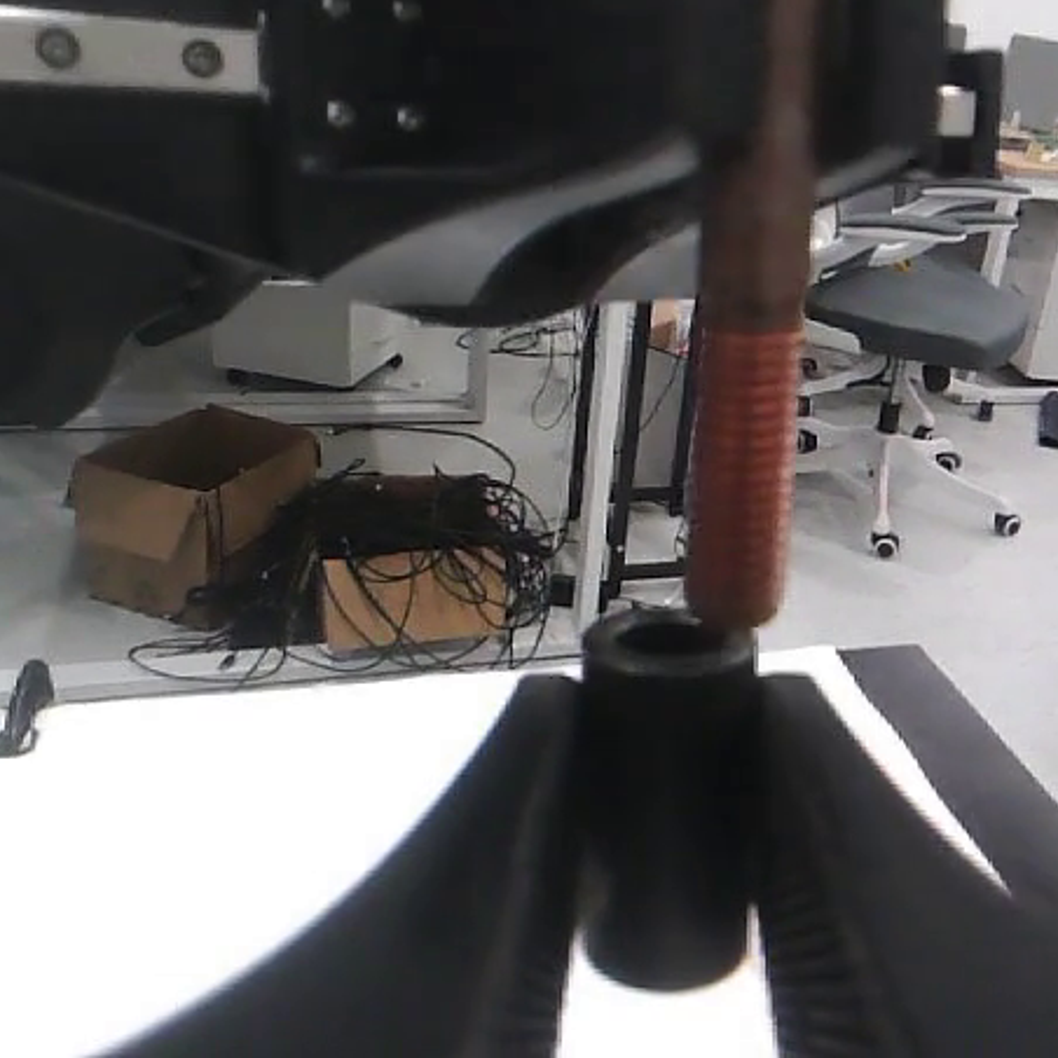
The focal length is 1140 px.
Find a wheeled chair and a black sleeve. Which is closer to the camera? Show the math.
Wheeled chair: at (914, 307), depth ≈ 265.6 cm
Black sleeve: at (665, 801), depth ≈ 10.4 cm
Compare the depths: 10.4 < 265.6
Closer to the camera: black sleeve
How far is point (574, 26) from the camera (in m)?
0.098
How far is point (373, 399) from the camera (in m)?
3.099
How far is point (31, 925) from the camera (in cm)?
54.0
